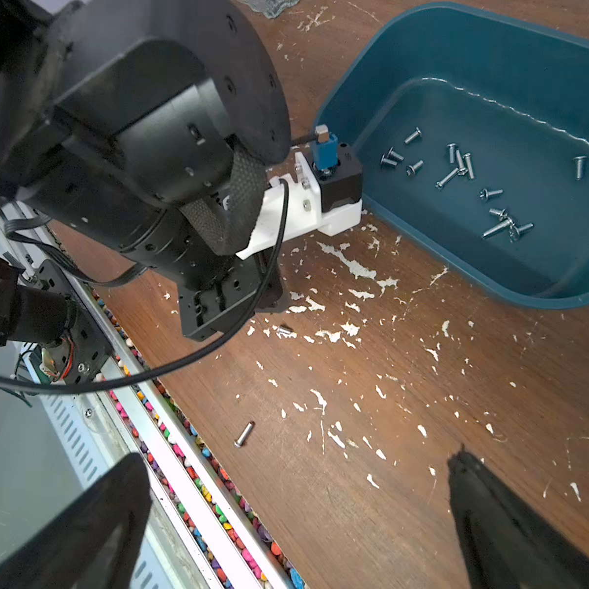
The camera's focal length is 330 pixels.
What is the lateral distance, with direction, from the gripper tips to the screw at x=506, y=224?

right: 17.1 centimetres

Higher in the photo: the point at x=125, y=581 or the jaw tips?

the jaw tips

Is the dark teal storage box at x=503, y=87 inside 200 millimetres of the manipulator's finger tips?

no

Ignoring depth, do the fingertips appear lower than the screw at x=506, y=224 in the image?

yes

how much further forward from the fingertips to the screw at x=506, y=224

20.2 centimetres

